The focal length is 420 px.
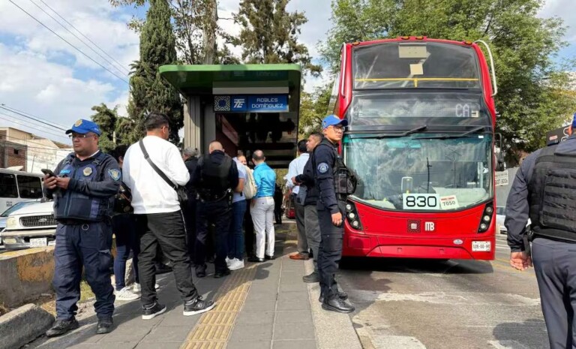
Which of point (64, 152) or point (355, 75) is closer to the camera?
point (355, 75)

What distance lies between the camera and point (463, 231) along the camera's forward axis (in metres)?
6.08

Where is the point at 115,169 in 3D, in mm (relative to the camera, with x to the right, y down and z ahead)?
(-1530, -40, 3695)

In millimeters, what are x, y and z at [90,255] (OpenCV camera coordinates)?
(-1700, 697, 3578)

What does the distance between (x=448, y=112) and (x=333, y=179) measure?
3254mm

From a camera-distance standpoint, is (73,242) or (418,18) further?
(418,18)

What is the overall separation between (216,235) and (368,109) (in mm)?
2998

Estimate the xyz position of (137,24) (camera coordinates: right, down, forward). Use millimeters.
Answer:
(-5221, -5208, 14438)

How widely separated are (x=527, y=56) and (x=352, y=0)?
9.74m

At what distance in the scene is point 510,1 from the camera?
21.1m

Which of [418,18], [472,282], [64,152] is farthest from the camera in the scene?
[64,152]

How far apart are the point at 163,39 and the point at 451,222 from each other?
13.8 meters

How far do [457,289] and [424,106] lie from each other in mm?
2725

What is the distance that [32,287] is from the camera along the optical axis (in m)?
5.13

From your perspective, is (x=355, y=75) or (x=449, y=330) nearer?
(x=449, y=330)

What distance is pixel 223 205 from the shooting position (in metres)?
5.68

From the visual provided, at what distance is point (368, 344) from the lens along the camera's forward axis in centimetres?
353

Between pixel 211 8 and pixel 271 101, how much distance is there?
5.91 meters

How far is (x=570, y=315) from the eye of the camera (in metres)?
2.63

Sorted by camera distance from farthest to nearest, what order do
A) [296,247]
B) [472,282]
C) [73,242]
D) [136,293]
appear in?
[296,247], [472,282], [136,293], [73,242]

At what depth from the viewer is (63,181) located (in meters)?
3.40

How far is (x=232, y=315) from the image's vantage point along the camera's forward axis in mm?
4000

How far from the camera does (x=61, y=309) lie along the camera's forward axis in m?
3.60
